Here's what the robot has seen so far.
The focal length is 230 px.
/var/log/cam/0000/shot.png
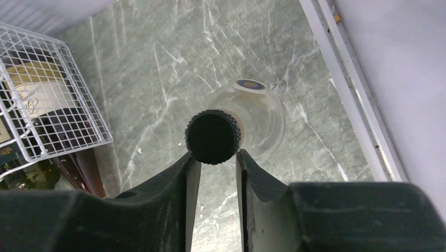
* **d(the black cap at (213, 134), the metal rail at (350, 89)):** 301 millimetres.
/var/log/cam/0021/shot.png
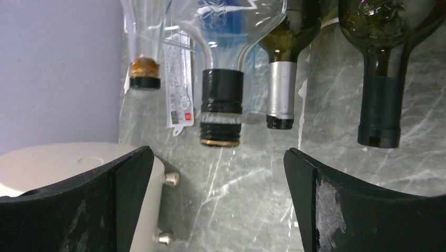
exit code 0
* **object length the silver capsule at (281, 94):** 58 millimetres.
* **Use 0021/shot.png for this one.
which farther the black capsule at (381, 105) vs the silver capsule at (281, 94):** The silver capsule.
